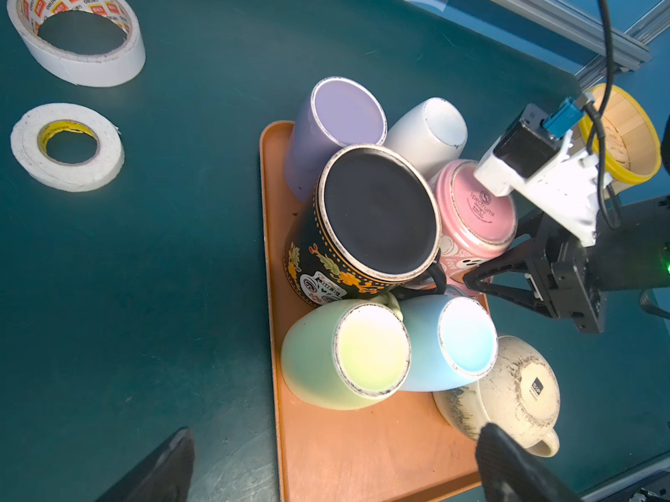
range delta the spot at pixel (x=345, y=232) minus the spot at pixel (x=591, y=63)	-46.1 centimeters
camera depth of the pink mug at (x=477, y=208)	23.8 centimeters
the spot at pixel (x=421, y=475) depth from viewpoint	26.4 centimeters
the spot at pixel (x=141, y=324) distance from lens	22.5 centimeters
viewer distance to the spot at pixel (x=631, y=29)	60.1 centimeters
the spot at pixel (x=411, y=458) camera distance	26.6 centimeters
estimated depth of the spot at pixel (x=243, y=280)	26.5 centimeters
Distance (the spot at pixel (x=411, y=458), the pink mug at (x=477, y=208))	23.2 centimeters
